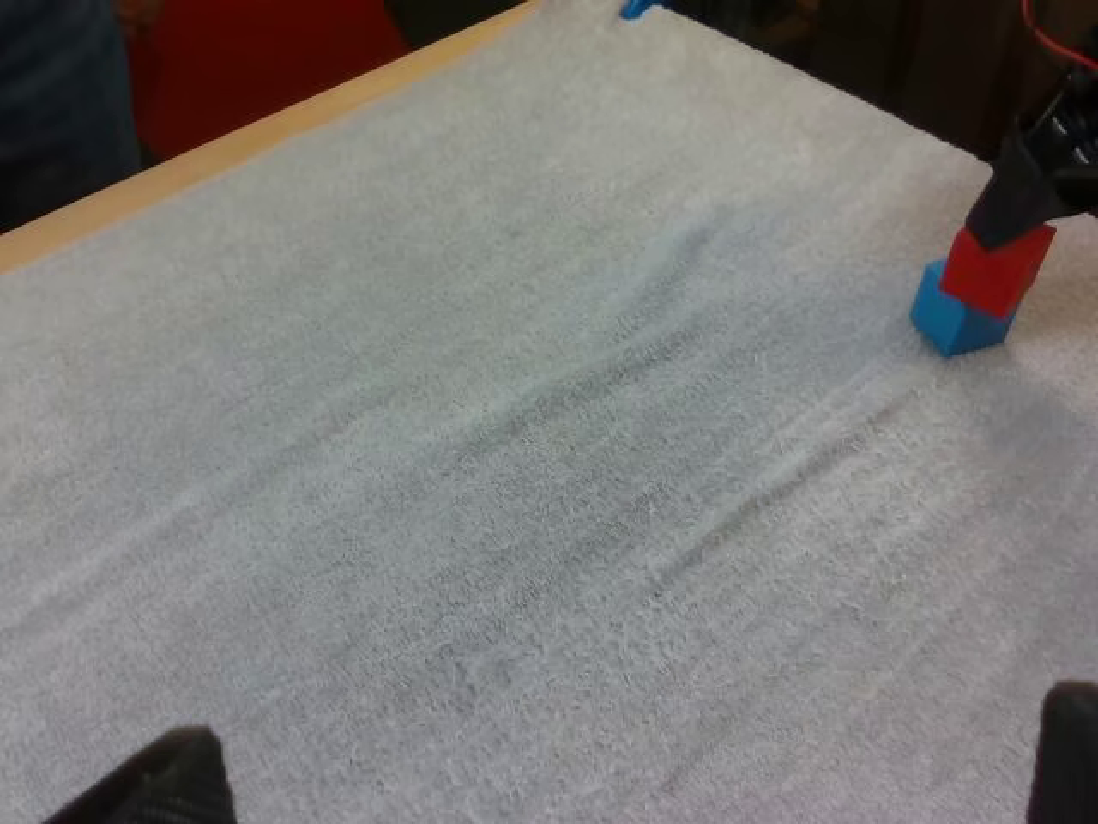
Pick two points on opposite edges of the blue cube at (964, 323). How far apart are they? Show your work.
Real span ≈ 5.2 cm
Edge pixels: (918, 288), (992, 345)
Apparent span = √((992 − 918)² + (345 − 288)²) = 93 px
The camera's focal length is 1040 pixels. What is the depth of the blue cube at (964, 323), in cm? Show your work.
Depth = focal length × real span ÷ apparent span = 1040 × 5.2 ÷ 93 = 58.2 cm
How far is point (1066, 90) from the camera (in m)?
0.47
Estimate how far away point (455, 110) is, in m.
0.77
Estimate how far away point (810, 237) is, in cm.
66.7
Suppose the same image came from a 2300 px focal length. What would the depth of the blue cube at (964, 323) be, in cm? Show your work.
Depth = focal length × real span ÷ apparent span = 2300 × 5.2 ÷ 93 = 128.6 cm
